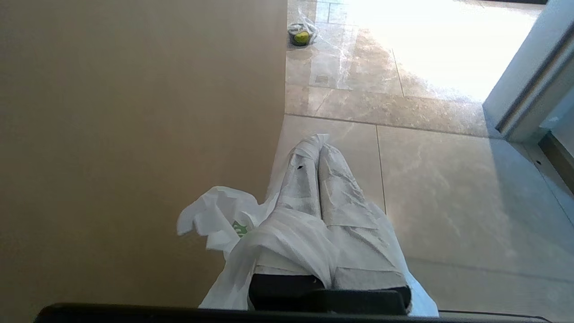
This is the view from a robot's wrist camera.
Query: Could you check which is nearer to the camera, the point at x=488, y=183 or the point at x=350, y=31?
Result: point at x=488, y=183
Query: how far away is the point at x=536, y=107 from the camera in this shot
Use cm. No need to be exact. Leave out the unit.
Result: 109
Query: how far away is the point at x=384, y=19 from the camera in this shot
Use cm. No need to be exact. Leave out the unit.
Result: 206
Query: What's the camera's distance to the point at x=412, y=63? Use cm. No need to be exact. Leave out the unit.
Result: 165
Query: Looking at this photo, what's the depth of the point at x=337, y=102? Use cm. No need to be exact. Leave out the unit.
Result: 135
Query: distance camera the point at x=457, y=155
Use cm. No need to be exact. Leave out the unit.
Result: 114
